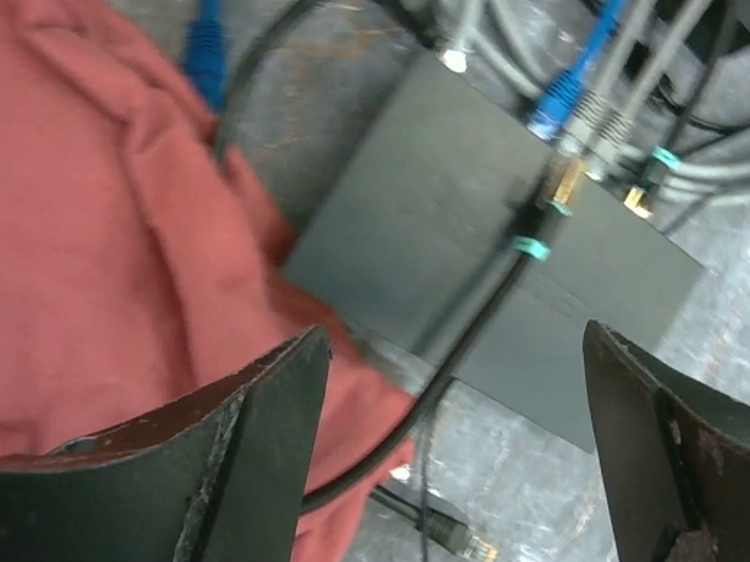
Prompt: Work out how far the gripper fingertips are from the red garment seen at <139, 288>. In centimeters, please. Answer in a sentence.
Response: The red garment seen at <139, 288> is 11.9 centimetres away.

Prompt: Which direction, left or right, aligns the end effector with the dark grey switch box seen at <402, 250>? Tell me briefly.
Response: Left, I think.

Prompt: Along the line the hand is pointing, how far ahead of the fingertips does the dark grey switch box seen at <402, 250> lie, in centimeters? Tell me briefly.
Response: 6.1 centimetres in the pointing direction.

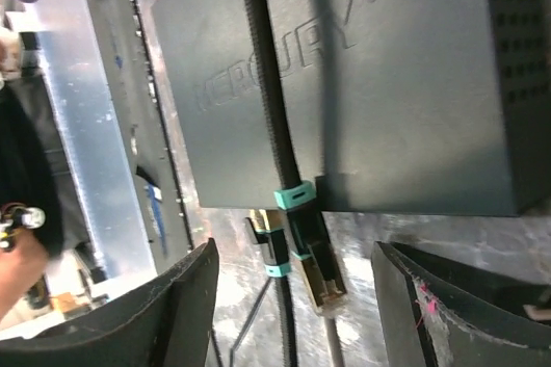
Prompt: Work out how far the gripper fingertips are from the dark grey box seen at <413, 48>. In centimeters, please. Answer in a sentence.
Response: The dark grey box seen at <413, 48> is 8.5 centimetres away.

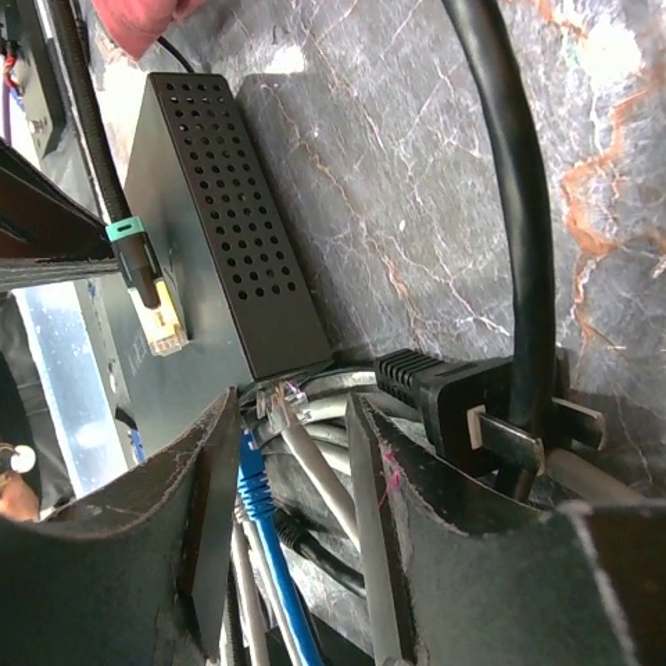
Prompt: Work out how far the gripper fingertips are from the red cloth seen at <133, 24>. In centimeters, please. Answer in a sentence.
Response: The red cloth seen at <133, 24> is 13.0 centimetres away.

